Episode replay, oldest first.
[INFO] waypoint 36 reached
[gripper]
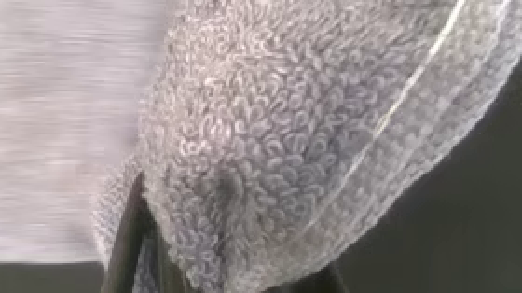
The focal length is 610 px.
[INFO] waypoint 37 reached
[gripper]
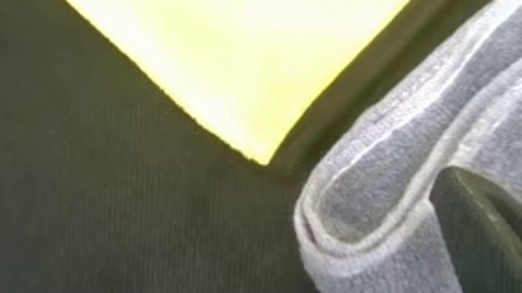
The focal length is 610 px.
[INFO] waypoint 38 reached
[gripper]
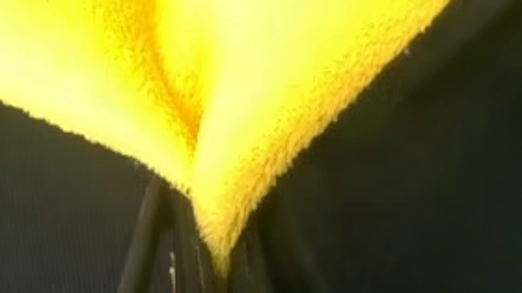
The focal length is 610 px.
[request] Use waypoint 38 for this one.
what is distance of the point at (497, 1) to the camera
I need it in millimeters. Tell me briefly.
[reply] I'd say 172 mm.
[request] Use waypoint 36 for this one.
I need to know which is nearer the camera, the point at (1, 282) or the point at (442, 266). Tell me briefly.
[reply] The closer one is the point at (1, 282).
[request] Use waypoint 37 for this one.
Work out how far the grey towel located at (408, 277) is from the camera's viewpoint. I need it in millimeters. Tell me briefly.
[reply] I'd say 173 mm.
